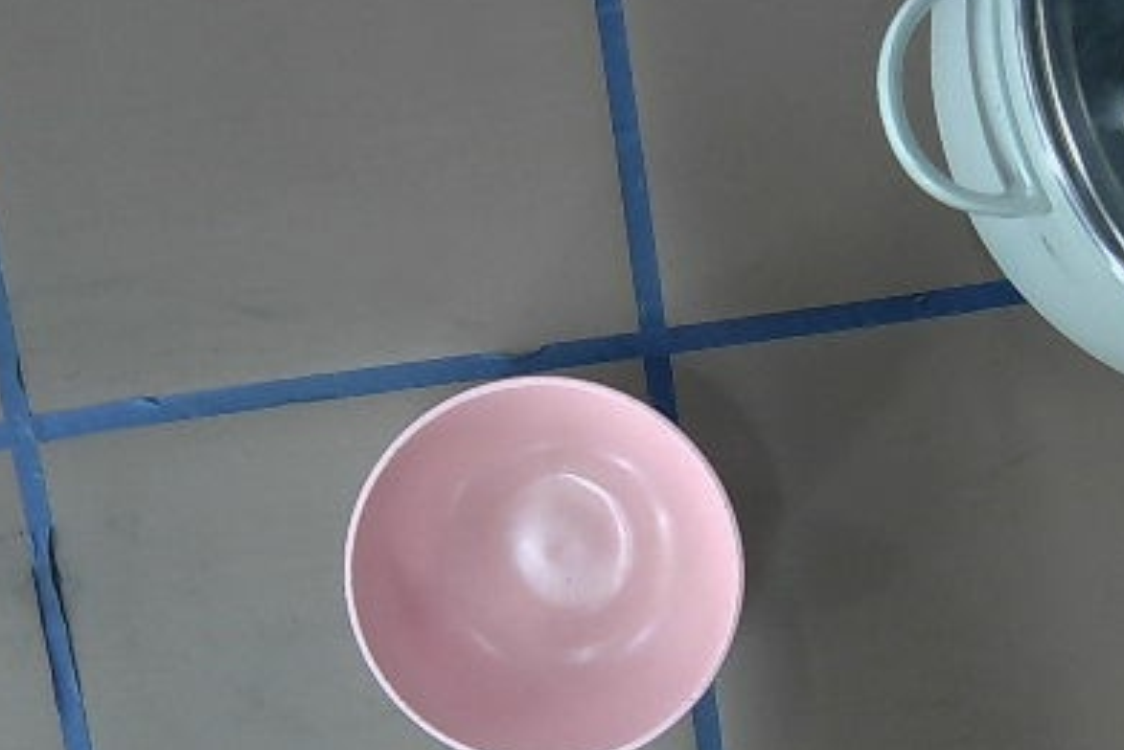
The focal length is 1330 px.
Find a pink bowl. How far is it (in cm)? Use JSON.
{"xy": [544, 576], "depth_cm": 49.7}
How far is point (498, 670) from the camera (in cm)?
48.6
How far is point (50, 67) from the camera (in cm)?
48.4
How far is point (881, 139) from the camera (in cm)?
48.6
